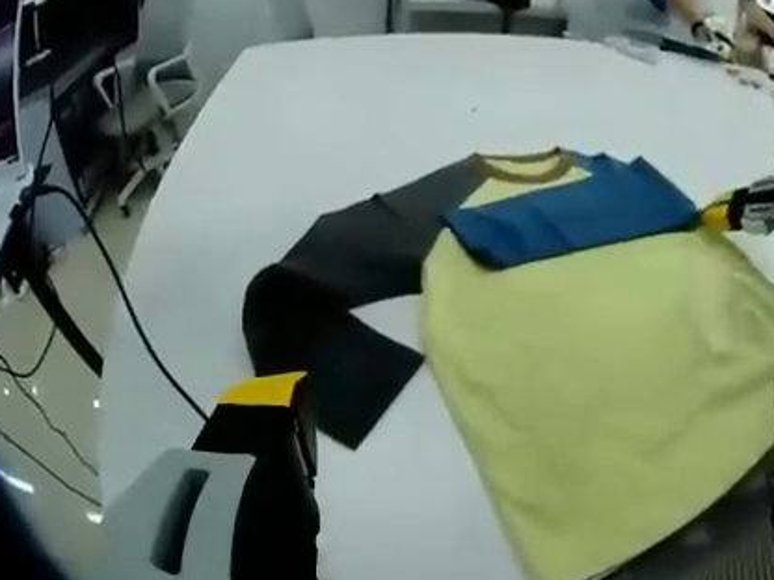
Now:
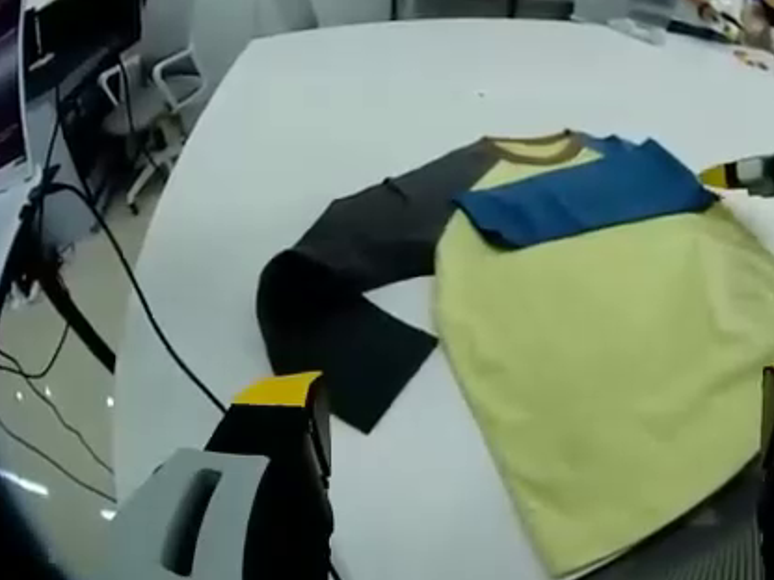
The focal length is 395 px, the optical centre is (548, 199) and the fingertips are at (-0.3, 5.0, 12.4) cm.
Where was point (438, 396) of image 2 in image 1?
[425, 414]
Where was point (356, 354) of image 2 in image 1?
[342, 370]
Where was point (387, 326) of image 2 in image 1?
[374, 342]
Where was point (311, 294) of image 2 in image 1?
[298, 309]
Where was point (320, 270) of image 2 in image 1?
[307, 285]
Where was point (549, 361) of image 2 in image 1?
[537, 381]
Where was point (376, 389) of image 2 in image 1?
[363, 405]
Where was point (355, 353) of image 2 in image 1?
[342, 369]
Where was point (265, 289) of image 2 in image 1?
[251, 302]
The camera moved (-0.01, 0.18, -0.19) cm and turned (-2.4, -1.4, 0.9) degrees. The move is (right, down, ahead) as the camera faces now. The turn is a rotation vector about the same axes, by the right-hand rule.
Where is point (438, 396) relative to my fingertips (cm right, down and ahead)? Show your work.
Match in image 1: (425, 414)
Lens distortion: too large to triangulate
Depth by eye ≈ 22.6 cm
Right of the camera ≈ -7.2 cm
Down from the camera ≈ 12.8 cm
From the fingertips = (right, down, depth) − fingertips = (-7.2, 12.8, 22.6) − (-0.3, 5.0, 12.4) = (-6.9, 7.8, 10.2) cm
Between the fingers? no
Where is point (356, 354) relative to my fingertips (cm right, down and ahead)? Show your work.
Match in image 1: (342, 370)
Lens distortion: too large to triangulate
Depth by eye ≈ 23.6 cm
Right of the camera ≈ -13.4 cm
Down from the camera ≈ 10.8 cm
From the fingertips = (right, down, depth) − fingertips = (-13.4, 10.8, 23.6) − (-0.3, 5.0, 12.4) = (-13.1, 5.8, 11.2) cm
Between the fingers? no
